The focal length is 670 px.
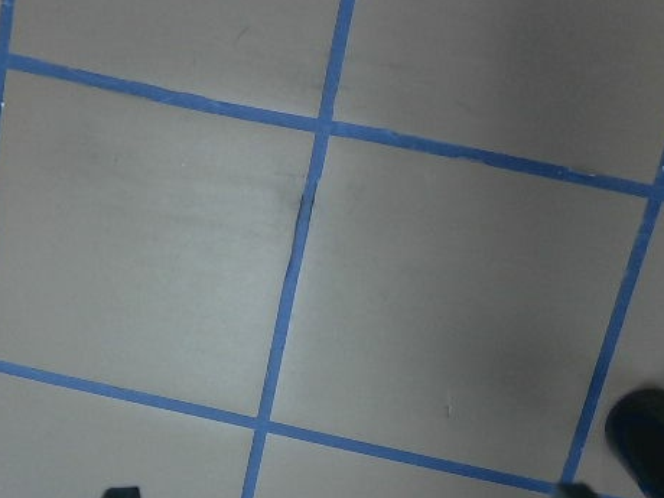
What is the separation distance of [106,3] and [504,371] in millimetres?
398

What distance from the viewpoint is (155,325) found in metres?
0.511

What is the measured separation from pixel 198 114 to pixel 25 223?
15.9 centimetres

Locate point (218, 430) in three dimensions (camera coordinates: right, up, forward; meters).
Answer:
(-0.090, -0.145, 0.526)

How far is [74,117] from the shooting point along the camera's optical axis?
0.483m

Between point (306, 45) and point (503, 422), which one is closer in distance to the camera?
point (306, 45)

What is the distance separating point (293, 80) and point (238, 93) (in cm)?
4.0

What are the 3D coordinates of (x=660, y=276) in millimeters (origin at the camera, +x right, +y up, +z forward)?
(237, -20, 498)

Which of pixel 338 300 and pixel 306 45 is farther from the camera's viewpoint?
pixel 338 300

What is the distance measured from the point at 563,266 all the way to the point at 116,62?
357 millimetres

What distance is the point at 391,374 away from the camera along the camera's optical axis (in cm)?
51.5

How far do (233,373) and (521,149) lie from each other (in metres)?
0.272

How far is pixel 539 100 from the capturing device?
47.6 centimetres

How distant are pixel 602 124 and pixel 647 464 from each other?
0.758 ft

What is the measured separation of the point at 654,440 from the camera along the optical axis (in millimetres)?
456

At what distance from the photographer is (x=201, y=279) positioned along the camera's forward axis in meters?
0.504

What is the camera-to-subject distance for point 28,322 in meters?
0.513

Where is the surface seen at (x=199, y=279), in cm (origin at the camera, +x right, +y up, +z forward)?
(-10.1, -2.3, 50.4)

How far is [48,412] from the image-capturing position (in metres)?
0.526

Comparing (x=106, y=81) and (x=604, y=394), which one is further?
(x=604, y=394)

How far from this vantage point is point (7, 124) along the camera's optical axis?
48.5cm
